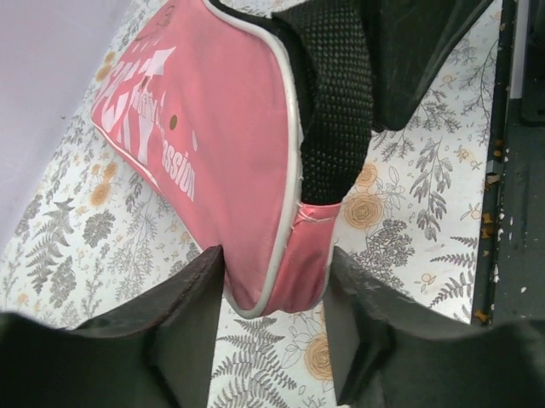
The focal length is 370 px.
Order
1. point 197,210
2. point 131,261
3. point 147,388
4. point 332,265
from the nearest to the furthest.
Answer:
point 147,388 → point 332,265 → point 197,210 → point 131,261

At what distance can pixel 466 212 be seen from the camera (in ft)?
1.075

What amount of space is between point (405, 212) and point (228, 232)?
10.34 inches

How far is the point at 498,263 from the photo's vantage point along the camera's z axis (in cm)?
29.9

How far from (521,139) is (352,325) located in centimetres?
34.6

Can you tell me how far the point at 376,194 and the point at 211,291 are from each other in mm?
305

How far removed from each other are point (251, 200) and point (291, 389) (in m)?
0.276

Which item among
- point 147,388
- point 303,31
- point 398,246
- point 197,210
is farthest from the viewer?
point 398,246

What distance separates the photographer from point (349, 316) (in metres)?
0.078

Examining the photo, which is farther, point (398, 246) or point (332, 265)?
point (398, 246)

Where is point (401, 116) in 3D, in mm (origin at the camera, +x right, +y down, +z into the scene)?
(39, -27, 111)

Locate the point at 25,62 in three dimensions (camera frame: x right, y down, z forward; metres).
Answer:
(-0.432, -0.249, 0.649)

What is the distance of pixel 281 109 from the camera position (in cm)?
9.9

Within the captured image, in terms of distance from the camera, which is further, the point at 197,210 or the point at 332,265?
the point at 197,210

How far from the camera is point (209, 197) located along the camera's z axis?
0.152m

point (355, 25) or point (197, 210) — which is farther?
point (197, 210)

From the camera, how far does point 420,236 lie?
0.337 meters

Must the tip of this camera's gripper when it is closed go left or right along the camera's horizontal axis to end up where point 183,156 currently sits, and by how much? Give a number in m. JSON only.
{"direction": "left", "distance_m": 0.046}

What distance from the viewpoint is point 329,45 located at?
95 millimetres

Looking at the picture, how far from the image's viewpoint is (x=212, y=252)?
0.130 meters

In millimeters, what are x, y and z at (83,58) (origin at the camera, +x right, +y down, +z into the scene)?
(-378, -291, 737)

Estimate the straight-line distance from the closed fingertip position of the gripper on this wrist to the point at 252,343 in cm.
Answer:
24.9

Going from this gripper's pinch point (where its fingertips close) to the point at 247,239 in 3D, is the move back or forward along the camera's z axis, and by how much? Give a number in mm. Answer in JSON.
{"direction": "back", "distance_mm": 29}

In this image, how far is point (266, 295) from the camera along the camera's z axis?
0.369 feet

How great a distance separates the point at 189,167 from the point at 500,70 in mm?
356

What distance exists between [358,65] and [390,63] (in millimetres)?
13

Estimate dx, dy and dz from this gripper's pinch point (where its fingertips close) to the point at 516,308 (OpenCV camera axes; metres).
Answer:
(0.191, 0.062, 0.132)
